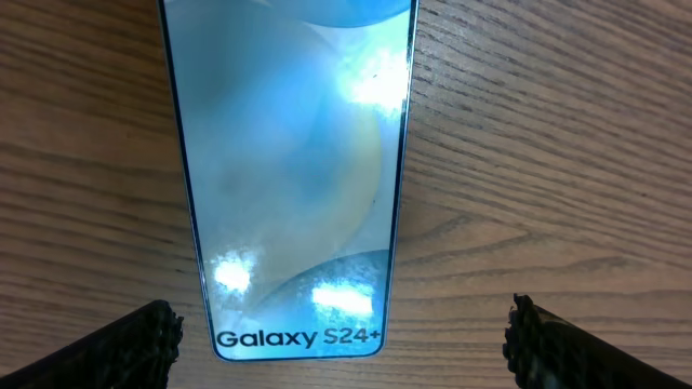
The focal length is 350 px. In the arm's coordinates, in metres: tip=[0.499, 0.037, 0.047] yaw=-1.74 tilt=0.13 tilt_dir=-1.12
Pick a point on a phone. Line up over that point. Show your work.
Phone: pixel (289, 68)
Going straight down, the gripper lands at: (333, 246)
Offset right in the picture ~ -0.013 m
Offset up in the picture ~ 0.063 m
Picture right, in the arm's axes = (cos(yaw), sin(yaw)) = (cos(-1.74), sin(-1.74)) = (-0.168, -0.986)
Picture up, in the arm's axes = (-sin(yaw), cos(yaw)) = (0.986, -0.168)
Move = offset right * picture right + offset up * picture up = -0.013 * (-0.168, -0.986) + 0.063 * (0.986, -0.168) = (0.064, 0.002) m
Target = tip + move = (0.499, 0.037) + (0.064, 0.002) = (0.563, 0.039) m
Length of the move = sqrt(0.064**2 + 0.002**2) = 0.064 m
Lined up before the move (within 0.02 m)? 0.064 >= 0.02, so no
